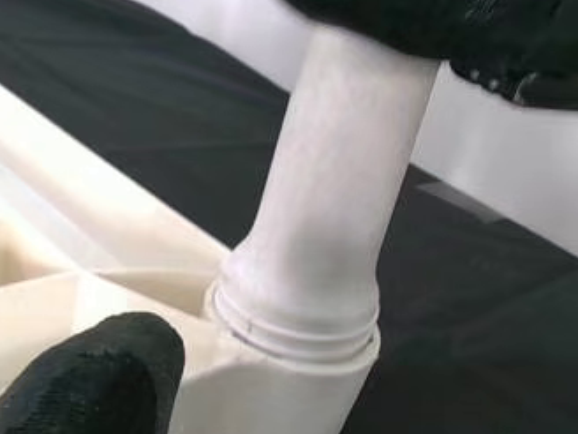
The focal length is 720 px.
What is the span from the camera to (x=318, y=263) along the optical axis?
0.20 m

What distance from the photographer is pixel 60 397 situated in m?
0.07

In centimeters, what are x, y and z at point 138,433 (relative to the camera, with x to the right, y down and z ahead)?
(-1.6, 2.4, 8.0)

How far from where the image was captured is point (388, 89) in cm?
17.0

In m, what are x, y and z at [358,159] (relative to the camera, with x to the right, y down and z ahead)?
(0.017, -0.014, 0.181)

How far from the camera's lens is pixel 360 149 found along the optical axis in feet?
0.59

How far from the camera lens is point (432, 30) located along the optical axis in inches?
4.80

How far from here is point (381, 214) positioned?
19.4cm

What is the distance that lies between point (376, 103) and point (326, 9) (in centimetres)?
5.2

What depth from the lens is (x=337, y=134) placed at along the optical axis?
0.18 metres

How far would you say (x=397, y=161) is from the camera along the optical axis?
18.6 centimetres

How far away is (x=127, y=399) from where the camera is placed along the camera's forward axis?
8.0cm

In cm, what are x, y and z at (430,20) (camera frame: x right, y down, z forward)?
(2.3, -3.2, 12.0)
